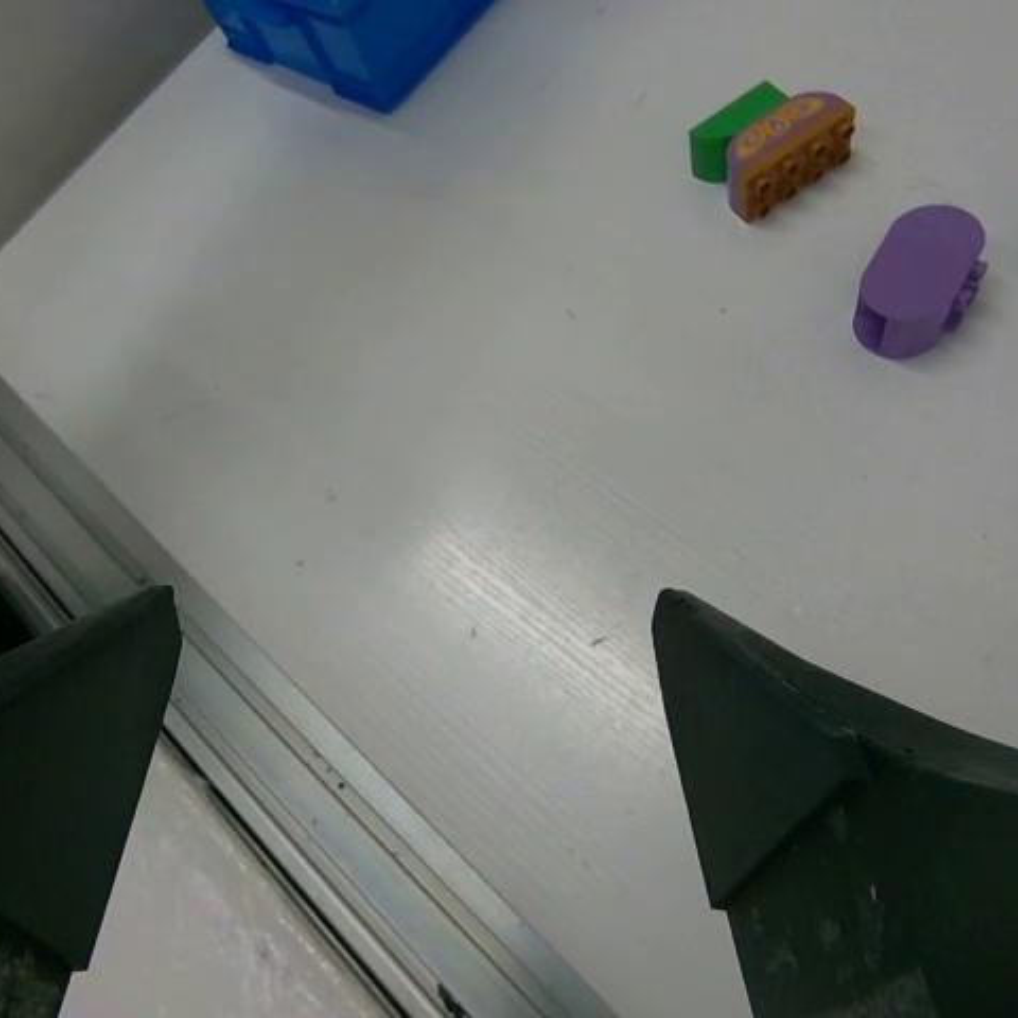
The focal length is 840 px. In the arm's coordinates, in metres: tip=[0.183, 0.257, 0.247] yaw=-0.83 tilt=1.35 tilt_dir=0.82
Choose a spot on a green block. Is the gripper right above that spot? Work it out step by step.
Green block: at (730, 126)
Where the gripper would land: (623, 784)
Error right in the image: about 0.089 m
Error up in the image: about 0.312 m
Image right, in the arm's axes = (cos(yaw), sin(yaw)) = (cos(-0.83), sin(-0.83)) = (0.675, -0.738)
Image up, in the arm's axes = (-sin(yaw), cos(yaw)) = (0.738, 0.675)
Move = error right * image right + error up * image up = 0.089 * (0.675, -0.738) + 0.312 * (0.738, 0.675) = (0.290, 0.145) m
Target = tip + move = (0.183, 0.257) + (0.290, 0.145) = (0.473, 0.402) m
Length of the move = sqrt(0.290^2 + 0.145^2) = 0.324 m
Lined up (within 0.02 m)? 0.324 >= 0.02, so no
